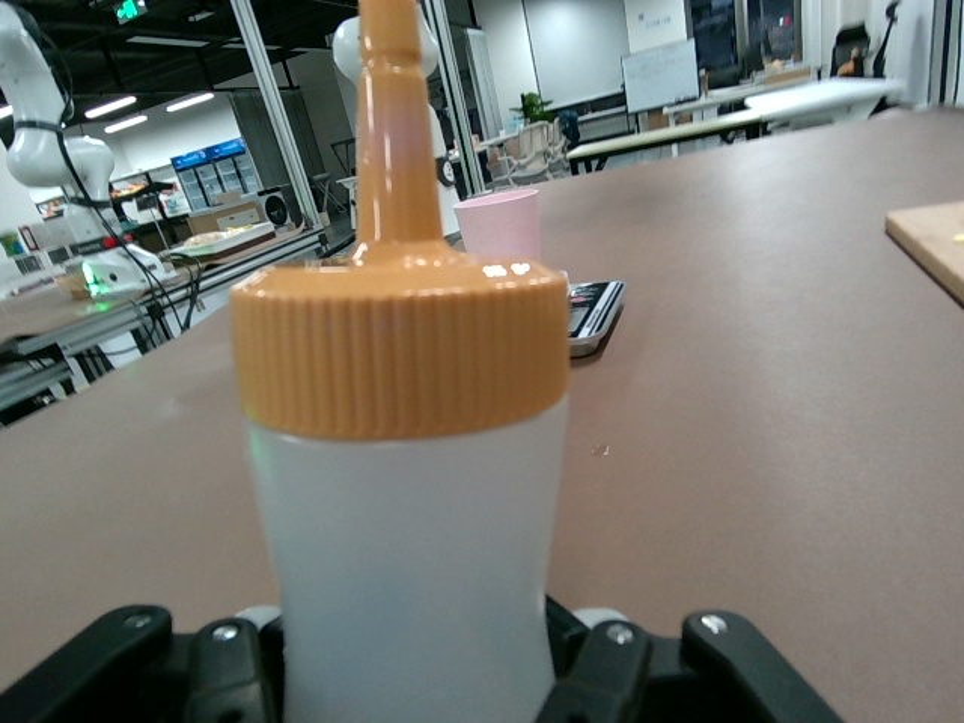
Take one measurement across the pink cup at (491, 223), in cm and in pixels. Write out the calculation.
Real span ≈ 6.8 cm
Opposite edges: (460, 223), (538, 223)
Apparent span = 538 - 460 = 78 px
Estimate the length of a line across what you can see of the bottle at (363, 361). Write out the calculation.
Real span ≈ 5.3 cm
Opposite edges: (237, 361), (567, 361)
Apparent span = 567 - 237 = 330 px
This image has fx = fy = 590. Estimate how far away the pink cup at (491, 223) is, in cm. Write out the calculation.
Distance from the camera = focal length × real span / apparent span = 590 × 6.8 / 78 = 51.4 cm
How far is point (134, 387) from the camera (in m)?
0.666
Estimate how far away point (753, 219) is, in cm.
73.5
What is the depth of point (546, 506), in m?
0.109
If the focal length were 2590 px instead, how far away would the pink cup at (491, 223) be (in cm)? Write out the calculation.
Distance from the camera = focal length × real span / apparent span = 2590 × 6.8 / 78 = 225.8 cm
